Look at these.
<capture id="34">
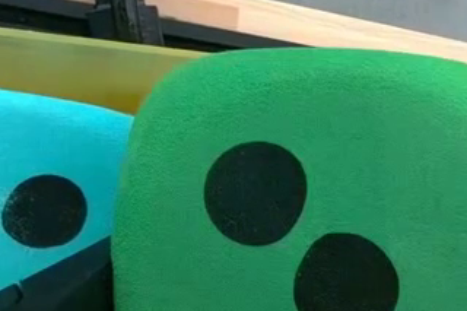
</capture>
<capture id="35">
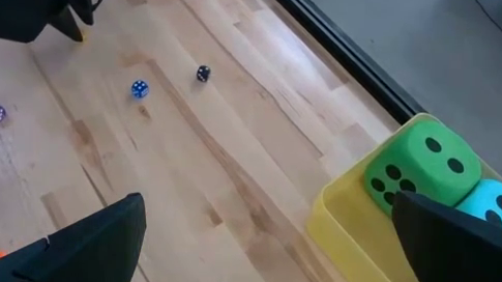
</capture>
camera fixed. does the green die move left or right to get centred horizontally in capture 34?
Left

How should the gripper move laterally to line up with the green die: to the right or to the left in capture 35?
Right

